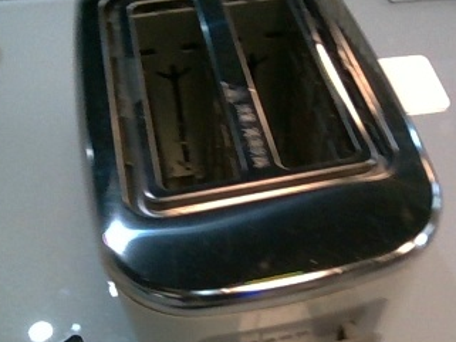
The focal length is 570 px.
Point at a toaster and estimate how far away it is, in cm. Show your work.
Position in the image: (266, 195)
Endpoints: (96, 208), (423, 149)
Size in the image = √((423 - 96)² + (208 - 149)²) = 332 px
Real size ≈ 14.5 cm
Depth = focal length · real size / size in the image = 570 · 14.5 / 332 = 24.9 cm
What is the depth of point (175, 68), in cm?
35.7
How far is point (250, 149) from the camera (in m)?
0.254
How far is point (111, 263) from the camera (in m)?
0.220
